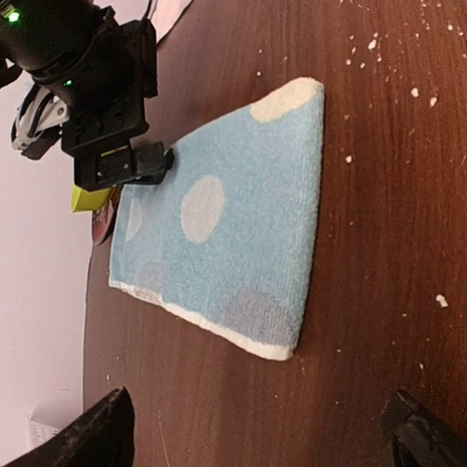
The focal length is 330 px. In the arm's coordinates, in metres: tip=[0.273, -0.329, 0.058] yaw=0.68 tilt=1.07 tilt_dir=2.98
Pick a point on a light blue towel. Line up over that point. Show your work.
Light blue towel: pixel (212, 245)
Spot straight below the gripper: (344, 394)
Offset right in the image: about -0.079 m
Offset up in the image: about 0.078 m
Image right, in the arm's axes = (cos(yaw), sin(yaw)) = (cos(0.68), sin(0.68)) = (0.778, 0.629)
Image up, in the arm's axes = (-sin(yaw), cos(yaw)) = (-0.629, 0.778)
Move = offset right * image right + offset up * image up = -0.079 * (0.778, 0.629) + 0.078 * (-0.629, 0.778) = (-0.111, 0.011) m
Target = tip + move = (0.273, -0.329) + (-0.111, 0.011) = (0.162, -0.318) m
Length of the move = sqrt((-0.111)^2 + 0.011^2) = 0.112 m
Lined up already (within 0.02 m)? 0.112 >= 0.02, so no
